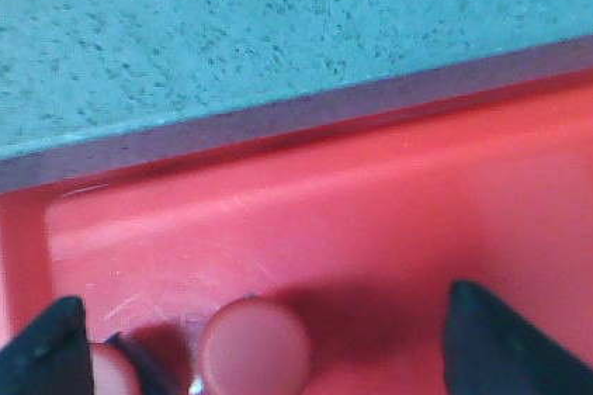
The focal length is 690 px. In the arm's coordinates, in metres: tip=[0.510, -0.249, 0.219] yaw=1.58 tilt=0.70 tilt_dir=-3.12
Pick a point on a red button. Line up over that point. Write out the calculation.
Red button: at (256, 359)
Spot straight below the gripper: (282, 372)
Gap right in the image ≈ -0.009 m
Gap up in the image ≈ 0.004 m
Image right, in the arm's axes = (cos(yaw), sin(yaw)) = (cos(1.58), sin(1.58)) = (-0.009, 1.000)
Image up, in the arm's axes = (-sin(yaw), cos(yaw)) = (-1.000, -0.009)
Move = gap right × image right + gap up × image up = -0.009 × (-0.009, 1.000) + 0.004 × (-1.000, -0.009) = (-0.004, -0.009) m
Target = tip + move = (0.510, -0.249) + (-0.004, -0.009) = (0.506, -0.258) m
Length of the move = √((-0.004)² + (-0.009)²) = 0.010 m
Lined up to begin with (within 0.02 m)? 0.010 < 0.02, so yes
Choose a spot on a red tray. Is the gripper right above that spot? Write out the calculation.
Red tray: at (489, 200)
Spot straight below the gripper: (282, 372)
Gap right in the image ≈ 0.095 m
Gap up in the image ≈ 0.075 m
Image right, in the arm's axes = (cos(yaw), sin(yaw)) = (cos(1.58), sin(1.58)) = (-0.009, 1.000)
Image up, in the arm's axes = (-sin(yaw), cos(yaw)) = (-1.000, -0.009)
Move = gap right × image right + gap up × image up = 0.095 × (-0.009, 1.000) + 0.075 × (-1.000, -0.009) = (-0.076, 0.094) m
Target = tip + move = (0.510, -0.249) + (-0.076, 0.094) = (0.434, -0.155) m
Length of the move = √((-0.076)² + 0.094²) = 0.121 m
Lined up (within 0.02 m)? 0.121 ≥ 0.02, so no
